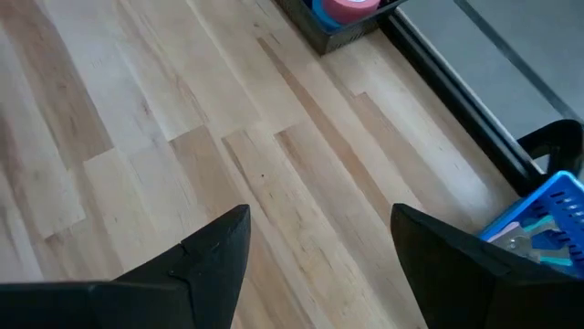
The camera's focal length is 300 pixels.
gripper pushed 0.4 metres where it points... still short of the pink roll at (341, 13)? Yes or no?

No

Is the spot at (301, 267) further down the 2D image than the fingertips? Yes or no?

Yes.

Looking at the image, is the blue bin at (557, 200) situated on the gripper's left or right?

Going by the photo, right.

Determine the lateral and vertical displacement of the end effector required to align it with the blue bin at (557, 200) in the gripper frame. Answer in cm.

The sideways and vertical offset from the gripper's axis to the blue bin at (557, 200) is 22.2 centimetres to the right and 6.7 centimetres down.

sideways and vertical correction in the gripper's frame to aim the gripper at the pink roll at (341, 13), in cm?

The gripper should go 3.5 centimetres to the right and 9.5 centimetres up.

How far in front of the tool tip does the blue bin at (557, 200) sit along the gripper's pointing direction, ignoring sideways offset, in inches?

The blue bin at (557, 200): 5.4 inches.

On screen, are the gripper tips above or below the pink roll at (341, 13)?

The gripper tips appear below the pink roll at (341, 13) in the shot.

